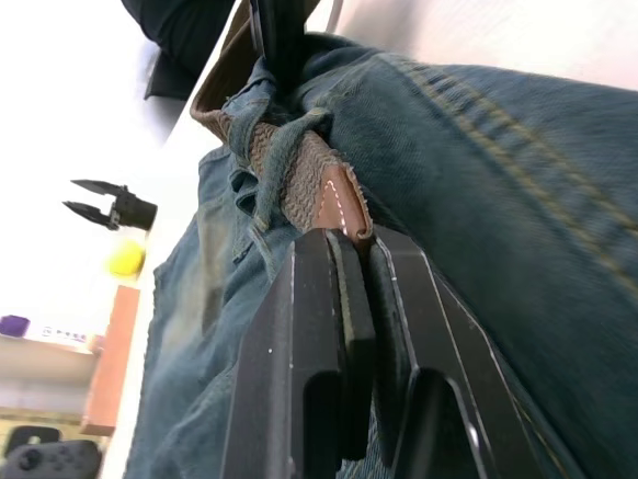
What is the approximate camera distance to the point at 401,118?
14.0 centimetres

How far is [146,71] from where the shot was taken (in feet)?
3.37

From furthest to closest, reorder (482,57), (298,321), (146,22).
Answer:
1. (146,22)
2. (482,57)
3. (298,321)

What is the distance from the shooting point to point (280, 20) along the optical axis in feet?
0.72

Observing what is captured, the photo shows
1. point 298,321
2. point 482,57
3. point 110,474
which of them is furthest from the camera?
point 110,474

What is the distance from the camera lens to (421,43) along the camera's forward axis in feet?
0.64

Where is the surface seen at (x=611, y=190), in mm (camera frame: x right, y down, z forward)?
(62, -10, 89)

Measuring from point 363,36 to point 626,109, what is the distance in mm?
181

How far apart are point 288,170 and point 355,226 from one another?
0.06 meters

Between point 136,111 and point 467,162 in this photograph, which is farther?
point 136,111

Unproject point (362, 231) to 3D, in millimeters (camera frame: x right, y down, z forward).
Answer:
(8, -1, 82)

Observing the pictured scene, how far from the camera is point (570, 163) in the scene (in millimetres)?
99

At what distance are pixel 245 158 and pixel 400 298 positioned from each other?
121mm

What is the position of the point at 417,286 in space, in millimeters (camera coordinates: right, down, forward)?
(15, 7, 67)

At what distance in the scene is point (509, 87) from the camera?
12.5cm

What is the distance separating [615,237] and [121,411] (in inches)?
22.30

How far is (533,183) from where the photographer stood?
0.10 m

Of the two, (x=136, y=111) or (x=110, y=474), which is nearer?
(x=110, y=474)

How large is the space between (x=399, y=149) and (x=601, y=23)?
65 mm

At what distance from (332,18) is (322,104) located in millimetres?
156

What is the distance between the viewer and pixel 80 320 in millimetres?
657

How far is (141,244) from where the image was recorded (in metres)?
0.76

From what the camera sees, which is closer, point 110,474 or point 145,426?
point 145,426
